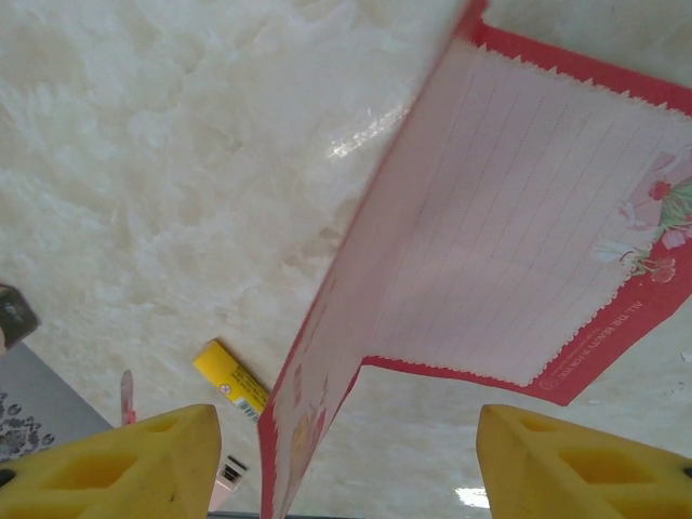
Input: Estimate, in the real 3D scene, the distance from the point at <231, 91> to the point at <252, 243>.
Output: Around 3.7 inches.
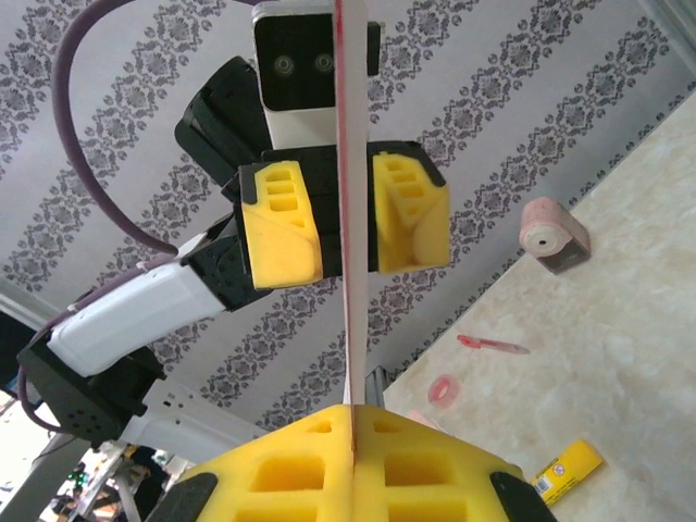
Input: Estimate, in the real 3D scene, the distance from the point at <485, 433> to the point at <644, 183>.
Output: Around 15.1 inches.
